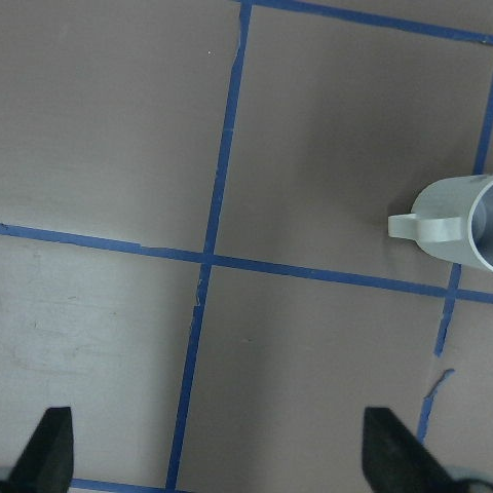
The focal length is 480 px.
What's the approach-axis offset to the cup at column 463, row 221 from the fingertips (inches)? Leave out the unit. 8.1
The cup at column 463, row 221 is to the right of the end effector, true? Yes.
